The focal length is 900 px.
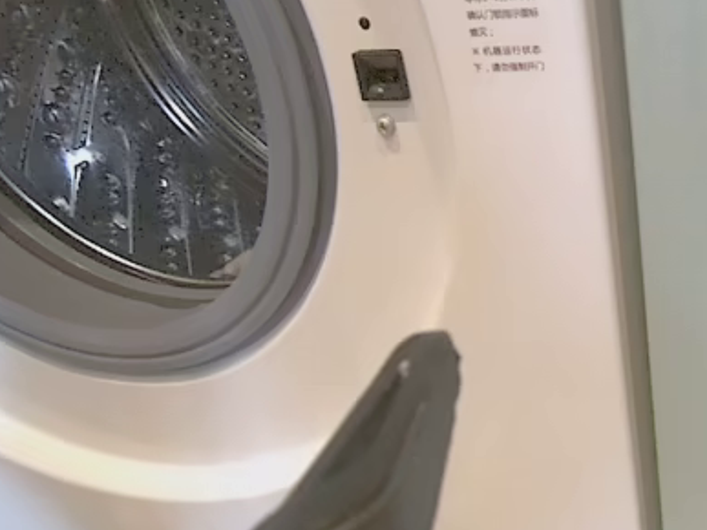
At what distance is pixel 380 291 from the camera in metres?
0.46

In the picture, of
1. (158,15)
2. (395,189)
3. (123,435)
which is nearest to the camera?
(395,189)

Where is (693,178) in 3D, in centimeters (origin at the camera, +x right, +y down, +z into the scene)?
(13.1, -3.4, 33.1)

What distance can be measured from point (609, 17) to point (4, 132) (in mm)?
420

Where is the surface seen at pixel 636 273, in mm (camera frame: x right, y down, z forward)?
(121, 5, 376)

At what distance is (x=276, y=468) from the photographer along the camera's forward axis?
1.805 ft

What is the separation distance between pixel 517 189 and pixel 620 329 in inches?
3.12

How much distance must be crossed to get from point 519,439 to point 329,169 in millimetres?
160

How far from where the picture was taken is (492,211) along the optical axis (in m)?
0.38

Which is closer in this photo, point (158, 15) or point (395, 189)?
point (395, 189)

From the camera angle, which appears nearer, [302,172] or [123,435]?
[302,172]

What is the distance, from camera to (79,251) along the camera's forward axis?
635 mm

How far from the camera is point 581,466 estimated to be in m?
0.44

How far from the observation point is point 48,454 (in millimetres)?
639

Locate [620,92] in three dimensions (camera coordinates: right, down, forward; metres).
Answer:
(0.103, -0.069, 0.342)

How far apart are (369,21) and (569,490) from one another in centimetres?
24.8

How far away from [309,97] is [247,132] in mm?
99

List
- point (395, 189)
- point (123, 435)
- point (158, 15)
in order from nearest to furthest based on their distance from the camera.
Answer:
1. point (395, 189)
2. point (158, 15)
3. point (123, 435)

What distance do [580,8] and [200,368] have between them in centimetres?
32.7

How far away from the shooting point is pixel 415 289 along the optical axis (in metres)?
0.45

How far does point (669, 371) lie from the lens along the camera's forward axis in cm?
38.2

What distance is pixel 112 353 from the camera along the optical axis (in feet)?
1.90
